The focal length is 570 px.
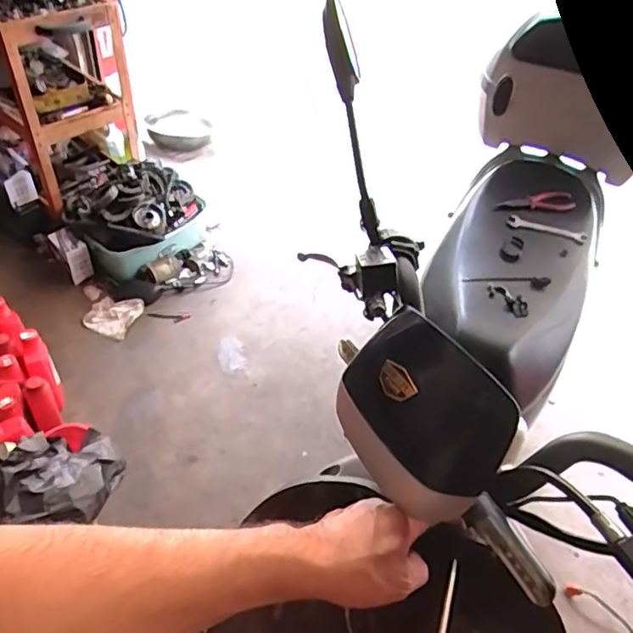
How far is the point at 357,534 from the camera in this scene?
1.370 ft

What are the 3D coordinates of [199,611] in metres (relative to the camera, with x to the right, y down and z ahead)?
(-0.071, 0.179, 0.346)

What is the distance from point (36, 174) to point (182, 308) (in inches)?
27.02

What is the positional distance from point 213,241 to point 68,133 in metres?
0.616

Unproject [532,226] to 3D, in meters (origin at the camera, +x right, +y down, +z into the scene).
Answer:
(0.425, -0.178, 1.119)

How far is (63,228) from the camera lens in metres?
1.920

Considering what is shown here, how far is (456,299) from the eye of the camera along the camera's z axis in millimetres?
1009

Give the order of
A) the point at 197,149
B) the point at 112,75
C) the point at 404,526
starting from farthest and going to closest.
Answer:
the point at 197,149 > the point at 112,75 > the point at 404,526

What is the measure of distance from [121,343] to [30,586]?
161.4cm

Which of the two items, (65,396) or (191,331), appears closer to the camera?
(65,396)

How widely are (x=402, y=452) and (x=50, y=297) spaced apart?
1.806 m

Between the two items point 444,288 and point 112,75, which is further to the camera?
point 112,75

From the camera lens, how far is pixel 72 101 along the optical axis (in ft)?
5.935

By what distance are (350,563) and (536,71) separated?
1.098m

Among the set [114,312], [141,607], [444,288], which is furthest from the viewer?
[114,312]

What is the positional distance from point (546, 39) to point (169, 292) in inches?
54.41

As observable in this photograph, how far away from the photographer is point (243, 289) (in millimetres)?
2077

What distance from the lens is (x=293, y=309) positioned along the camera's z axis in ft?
6.597

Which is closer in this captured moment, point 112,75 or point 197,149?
point 112,75

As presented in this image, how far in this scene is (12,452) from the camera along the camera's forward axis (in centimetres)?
103.8

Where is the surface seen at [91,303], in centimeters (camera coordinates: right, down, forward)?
(-74.8, -4.4, 188.8)

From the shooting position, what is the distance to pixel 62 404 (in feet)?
5.233

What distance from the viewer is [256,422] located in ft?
5.585
